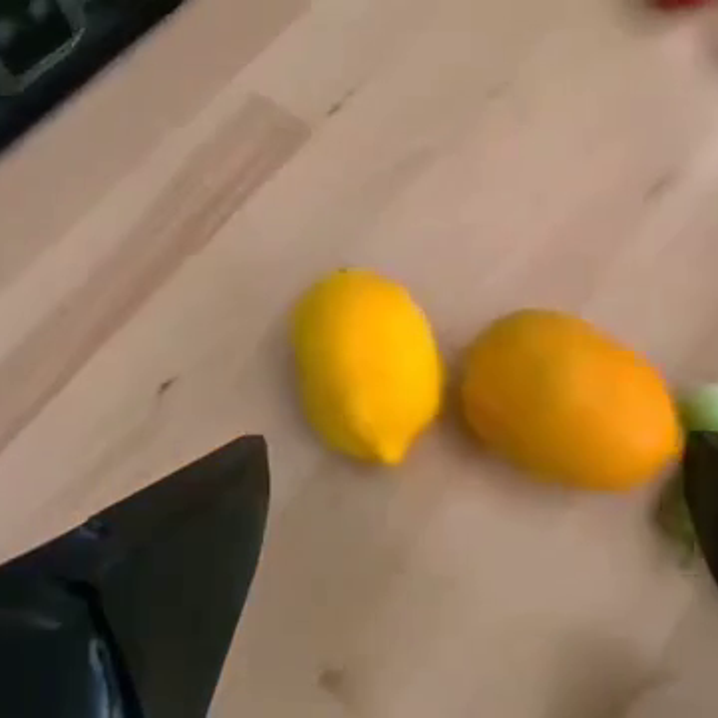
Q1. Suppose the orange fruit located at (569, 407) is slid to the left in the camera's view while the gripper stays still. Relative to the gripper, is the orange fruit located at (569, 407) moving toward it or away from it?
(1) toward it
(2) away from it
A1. (1) toward it

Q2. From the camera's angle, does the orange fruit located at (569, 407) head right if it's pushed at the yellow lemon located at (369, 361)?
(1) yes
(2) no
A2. (2) no

